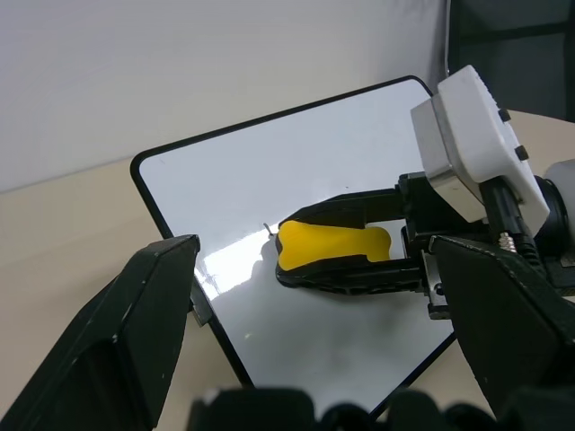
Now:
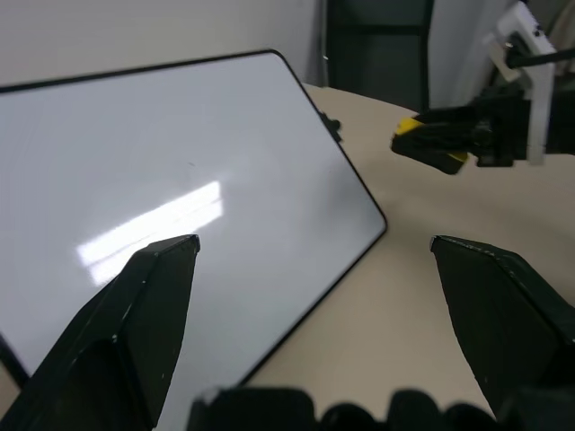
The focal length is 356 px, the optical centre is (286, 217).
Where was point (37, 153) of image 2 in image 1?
[244, 193]
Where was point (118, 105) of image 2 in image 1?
[297, 147]
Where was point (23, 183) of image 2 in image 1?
[236, 218]
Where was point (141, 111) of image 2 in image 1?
[315, 150]
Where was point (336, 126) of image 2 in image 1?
hidden
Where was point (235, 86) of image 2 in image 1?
[390, 119]
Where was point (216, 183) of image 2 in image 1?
hidden
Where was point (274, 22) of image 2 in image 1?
[396, 43]
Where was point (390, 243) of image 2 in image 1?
hidden
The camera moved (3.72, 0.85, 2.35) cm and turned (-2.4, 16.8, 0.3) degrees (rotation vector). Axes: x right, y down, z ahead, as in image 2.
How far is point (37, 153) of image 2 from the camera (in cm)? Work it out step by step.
Match in image 1: (244, 193)
Lens distortion: small
Without the rotation = (244, 193) rotated by (2.4, -16.8, -0.3) degrees = (130, 176)
Shift in x = 130 − 37 = 93 px
Pixels from centre = 130 − 286 = -156 px
Depth = (focal length × move right − pixels from centre × move ahead) / shift = (356 × 3.72 − (-156) × 2.35) / 93 = (1324.32 − (-366.6)) / 93 = 1690.92 / 93 = 18.2 cm
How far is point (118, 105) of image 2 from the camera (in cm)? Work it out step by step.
Match in image 1: (297, 147)
Lens distortion: small
Without the rotation = (297, 147) rotated by (2.4, -16.8, -0.3) degrees = (190, 129)
Shift in x = 190 − 118 = 72 px
Pixels from centre = 190 − 286 = -96 px
Depth = (focal length × move right − pixels from centre × move ahead) / shift = (356 × 3.72 − (-96) × 2.35) / 72 = (1324.32 − (-225.6)) / 72 = 1549.92 / 72 = 21.5 cm
